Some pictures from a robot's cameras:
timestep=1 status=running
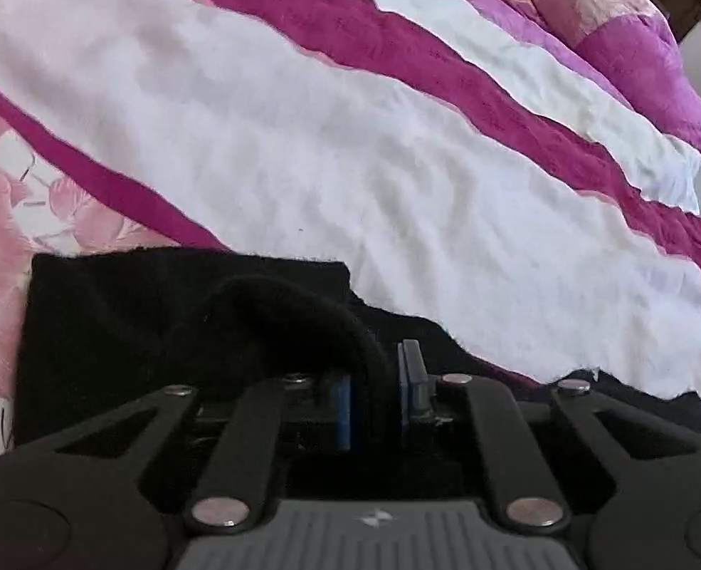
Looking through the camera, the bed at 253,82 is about 26.7 cm away.
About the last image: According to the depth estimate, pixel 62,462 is 6.8 cm from the camera.
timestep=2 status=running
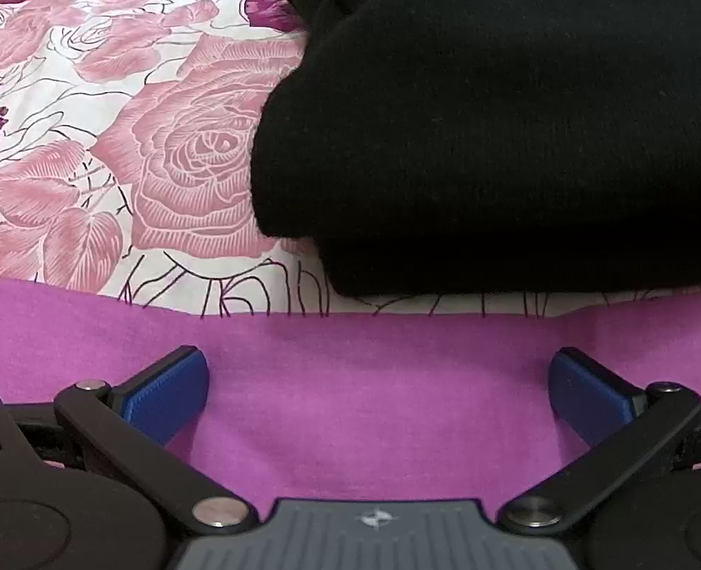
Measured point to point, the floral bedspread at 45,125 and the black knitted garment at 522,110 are 20.5 cm apart.
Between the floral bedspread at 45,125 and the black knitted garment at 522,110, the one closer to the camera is the black knitted garment.
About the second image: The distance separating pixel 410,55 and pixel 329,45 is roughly 2.3 cm.
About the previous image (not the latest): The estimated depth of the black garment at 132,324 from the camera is 14.8 cm.
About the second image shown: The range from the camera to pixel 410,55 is 12.7 cm.
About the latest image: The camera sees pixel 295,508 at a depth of 6.5 cm.
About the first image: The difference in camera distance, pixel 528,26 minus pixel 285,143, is 52.2 cm.
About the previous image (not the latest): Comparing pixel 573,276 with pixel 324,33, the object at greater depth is pixel 324,33.
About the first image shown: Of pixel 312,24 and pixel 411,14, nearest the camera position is pixel 312,24.
